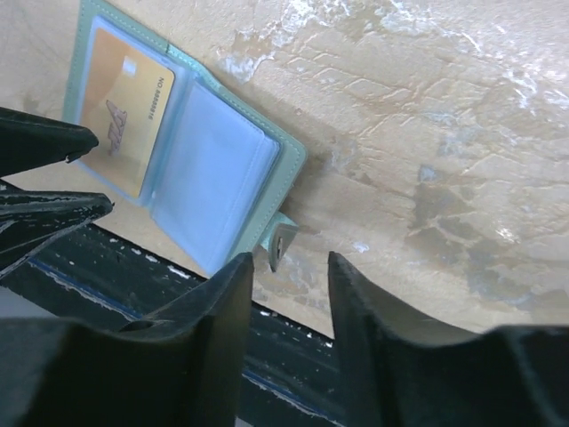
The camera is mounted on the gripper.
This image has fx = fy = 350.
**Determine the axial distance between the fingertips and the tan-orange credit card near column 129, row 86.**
10 cm.

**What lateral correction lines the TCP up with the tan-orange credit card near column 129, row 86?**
Left by 9 cm.

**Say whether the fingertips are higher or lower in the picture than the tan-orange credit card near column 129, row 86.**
Lower.

